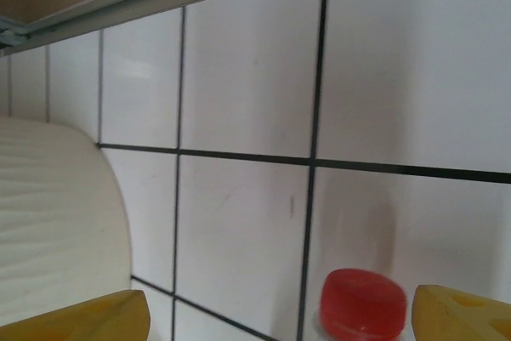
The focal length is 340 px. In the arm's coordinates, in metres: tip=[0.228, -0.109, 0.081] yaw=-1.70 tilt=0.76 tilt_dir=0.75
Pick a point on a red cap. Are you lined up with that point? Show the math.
Red cap: pixel (363, 304)
Where the gripper would land if lowered vertically: (333, 278)
Error right in the image ≈ 0.012 m
Error up in the image ≈ -0.006 m
Image right, in the arm's axes = (cos(yaw), sin(yaw)) = (cos(-1.70), sin(-1.70)) = (-0.129, -0.992)
Image up, in the arm's axes = (-sin(yaw), cos(yaw)) = (0.992, -0.129)
Move = error right * image right + error up * image up = 0.012 * (-0.129, -0.992) + (-0.006) * (0.992, -0.129) = (-0.007, -0.011) m
Goal = tip + move = (0.228, -0.109) + (-0.007, -0.011) = (0.221, -0.120) m
Distance to move = sqrt((-0.007)^2 + (-0.011)^2) = 0.013 m
Lined up (within 0.02 m)? 0.013 < 0.02, so yes
